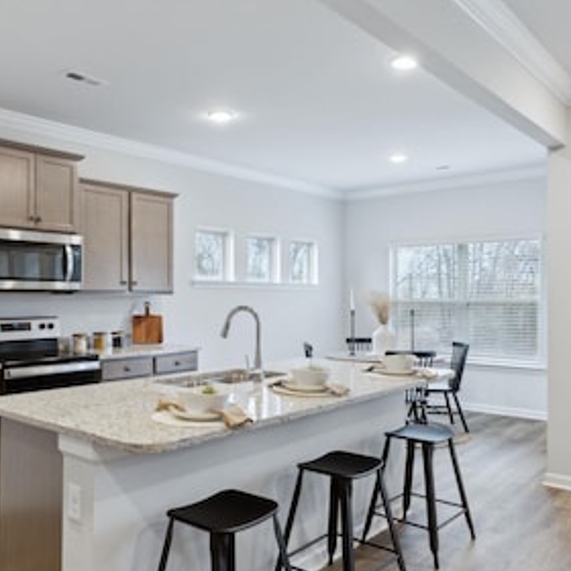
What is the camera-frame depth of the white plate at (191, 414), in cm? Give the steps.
Opposite edges: (167, 411), (221, 416)
Actual size parallel to the image plane ~ 19.3 cm
Size in pixels = sqrt((221 - 167)**2 + (416 - 411)**2) = 54 px
Focal length ~ 620 px
Depth = focal length * actual size / size in pixels = 620 * 19.3 / 54 = 221.6 cm
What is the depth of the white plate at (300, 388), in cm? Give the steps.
Opposite edges: (271, 385), (329, 389)
Actual size parallel to the image plane ~ 26.7 cm
Size in pixels = sqrt((329 - 271)**2 + (389 - 385)**2) = 58 px
Depth = focal length * actual size / size in pixels = 620 * 26.7 / 58 = 285.4 cm
